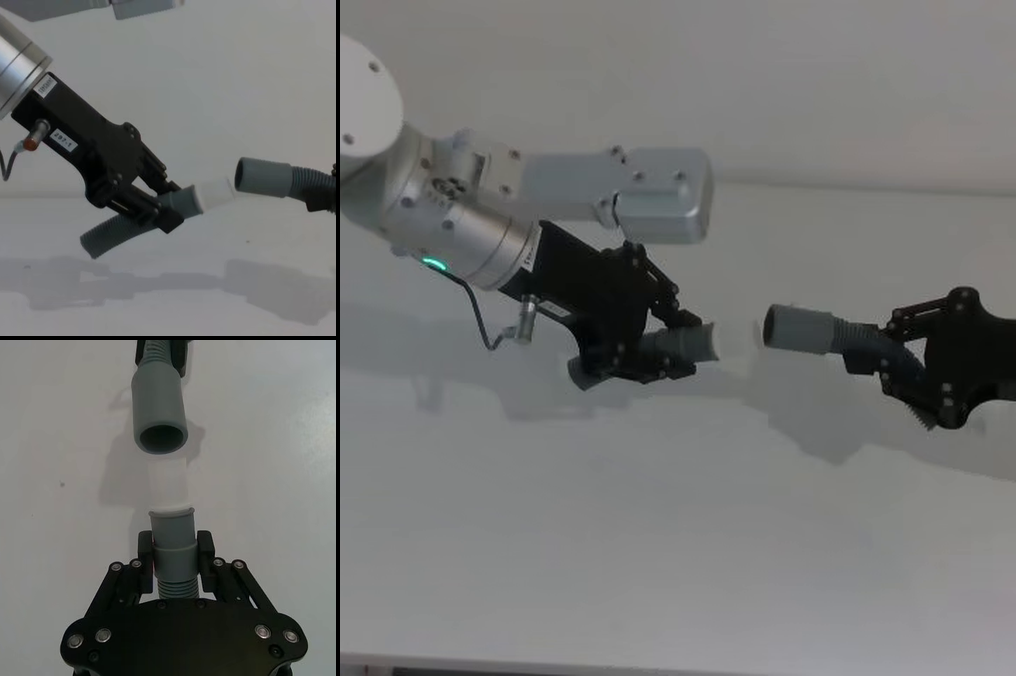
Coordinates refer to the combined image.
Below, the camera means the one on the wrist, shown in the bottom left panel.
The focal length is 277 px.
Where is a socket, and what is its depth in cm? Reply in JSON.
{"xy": [161, 413], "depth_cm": 12.9}
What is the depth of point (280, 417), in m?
0.259
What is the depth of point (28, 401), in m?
0.359
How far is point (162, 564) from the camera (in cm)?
15.4
